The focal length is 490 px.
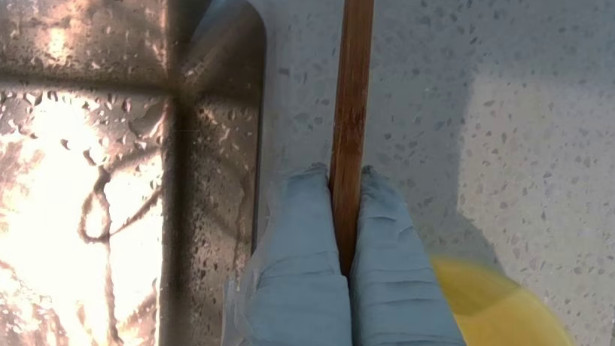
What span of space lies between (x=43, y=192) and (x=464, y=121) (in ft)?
1.004

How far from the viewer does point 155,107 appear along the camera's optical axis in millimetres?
371

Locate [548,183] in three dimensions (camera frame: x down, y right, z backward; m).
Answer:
(0.005, 0.101, -0.206)

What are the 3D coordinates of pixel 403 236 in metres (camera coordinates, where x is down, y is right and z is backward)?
(0.015, 0.022, -0.114)

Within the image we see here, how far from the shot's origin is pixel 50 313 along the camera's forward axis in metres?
0.361

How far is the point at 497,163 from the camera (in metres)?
0.201

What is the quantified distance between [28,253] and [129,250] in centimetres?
7.4

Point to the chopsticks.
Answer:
[352, 89]

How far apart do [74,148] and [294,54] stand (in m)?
0.250

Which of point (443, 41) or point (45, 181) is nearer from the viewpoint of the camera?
point (443, 41)

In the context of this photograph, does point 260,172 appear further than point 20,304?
No

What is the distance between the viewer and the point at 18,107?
0.345m

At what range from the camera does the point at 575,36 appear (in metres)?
0.213

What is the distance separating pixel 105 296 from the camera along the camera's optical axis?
371 millimetres

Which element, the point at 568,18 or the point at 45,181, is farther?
the point at 45,181

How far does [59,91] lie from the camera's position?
1.146 ft

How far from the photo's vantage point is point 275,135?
0.582ft

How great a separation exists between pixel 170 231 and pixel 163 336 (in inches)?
3.52
